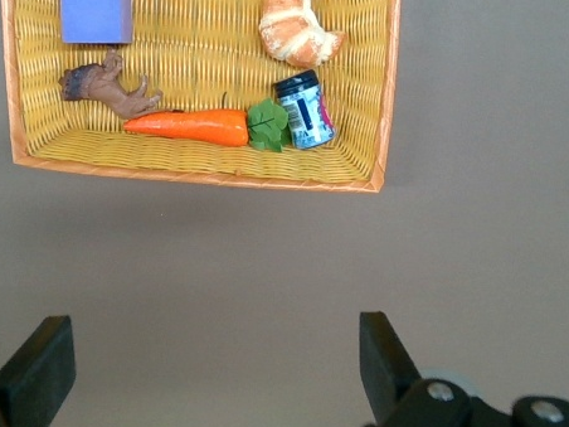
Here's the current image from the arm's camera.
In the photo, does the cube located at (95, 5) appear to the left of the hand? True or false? true
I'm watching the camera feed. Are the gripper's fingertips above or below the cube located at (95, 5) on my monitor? below
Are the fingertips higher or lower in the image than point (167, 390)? higher
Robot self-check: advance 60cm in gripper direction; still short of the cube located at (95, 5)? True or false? false
